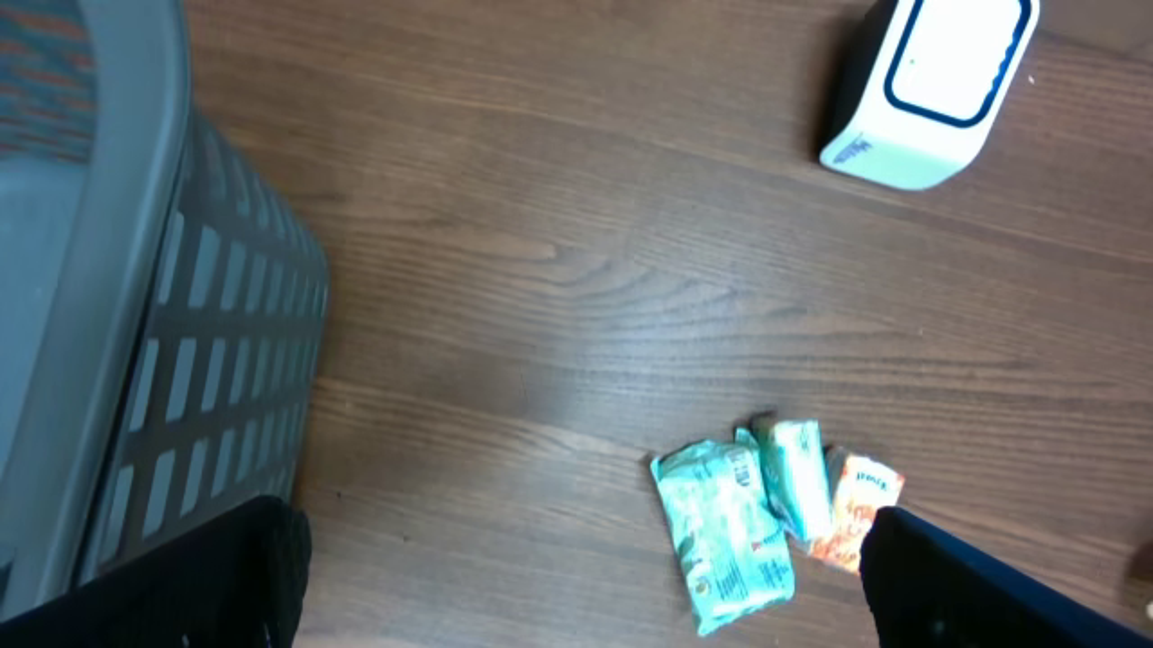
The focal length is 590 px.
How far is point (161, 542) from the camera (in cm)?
18.6
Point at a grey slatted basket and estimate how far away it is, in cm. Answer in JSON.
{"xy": [163, 330], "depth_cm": 16.3}
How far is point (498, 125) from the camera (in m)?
0.41
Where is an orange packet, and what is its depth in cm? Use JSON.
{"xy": [867, 485], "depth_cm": 39.5}
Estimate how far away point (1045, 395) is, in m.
0.44
